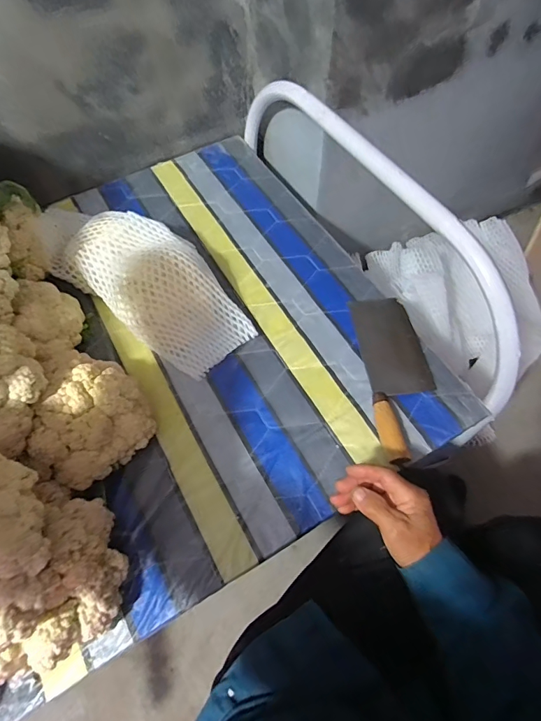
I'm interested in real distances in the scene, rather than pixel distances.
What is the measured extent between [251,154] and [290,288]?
396 millimetres

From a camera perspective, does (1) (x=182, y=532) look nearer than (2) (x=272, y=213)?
Yes

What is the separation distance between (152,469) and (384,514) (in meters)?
0.323

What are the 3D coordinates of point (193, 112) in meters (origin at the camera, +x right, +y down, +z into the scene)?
(-0.165, -0.530, 0.891)

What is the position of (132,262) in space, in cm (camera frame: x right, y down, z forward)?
(-21.7, -15.5, 65.5)

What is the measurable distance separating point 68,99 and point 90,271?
14.07 inches

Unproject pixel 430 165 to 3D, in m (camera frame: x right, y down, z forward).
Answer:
(0.478, -0.580, 1.241)

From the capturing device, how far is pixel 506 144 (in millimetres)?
1155

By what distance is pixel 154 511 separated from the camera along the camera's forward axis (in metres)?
0.557

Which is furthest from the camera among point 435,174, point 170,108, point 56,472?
point 435,174

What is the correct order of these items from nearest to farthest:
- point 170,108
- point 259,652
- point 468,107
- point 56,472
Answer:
1. point 259,652
2. point 56,472
3. point 170,108
4. point 468,107

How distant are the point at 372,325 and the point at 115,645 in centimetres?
56.7

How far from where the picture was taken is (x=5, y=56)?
25.93 inches

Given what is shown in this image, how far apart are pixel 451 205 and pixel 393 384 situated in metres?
0.959

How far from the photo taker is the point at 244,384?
2.117ft

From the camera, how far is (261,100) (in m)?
0.854

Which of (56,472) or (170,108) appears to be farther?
(170,108)

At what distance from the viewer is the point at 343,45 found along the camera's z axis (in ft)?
2.224

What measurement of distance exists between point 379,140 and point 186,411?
101.0cm

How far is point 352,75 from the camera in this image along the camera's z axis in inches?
28.58

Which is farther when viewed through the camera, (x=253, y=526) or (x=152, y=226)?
(x=152, y=226)

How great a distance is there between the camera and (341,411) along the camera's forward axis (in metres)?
0.627

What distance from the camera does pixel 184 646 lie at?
0.821 metres
